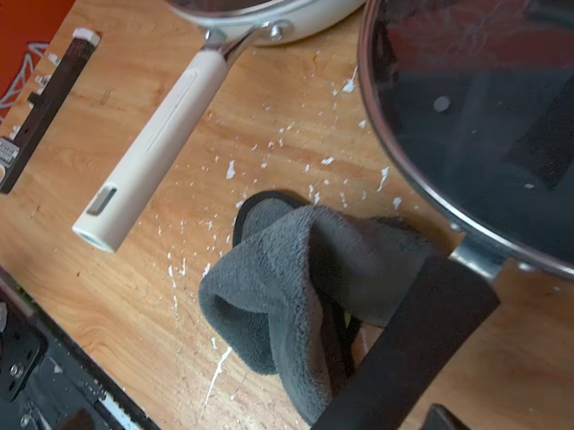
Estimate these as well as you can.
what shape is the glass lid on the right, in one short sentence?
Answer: it's round, though only part of it is in view.
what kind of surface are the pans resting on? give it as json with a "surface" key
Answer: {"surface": "light brown wood-look tabletop with white scuffs"}
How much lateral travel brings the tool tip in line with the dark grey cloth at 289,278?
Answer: 0.6 inches to the right
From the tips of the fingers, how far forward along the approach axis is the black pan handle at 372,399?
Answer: 1.7 inches
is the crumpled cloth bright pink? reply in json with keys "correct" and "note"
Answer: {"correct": false, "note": "the crumpled cloth is grey, not pink"}
